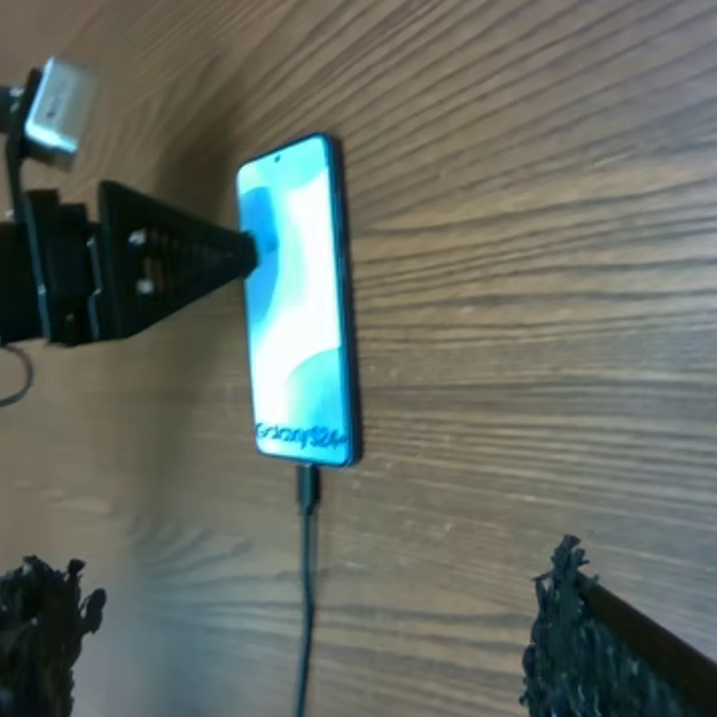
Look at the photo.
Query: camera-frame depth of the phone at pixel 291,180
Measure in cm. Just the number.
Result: 32.5
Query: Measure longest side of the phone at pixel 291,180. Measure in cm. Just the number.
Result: 16.0
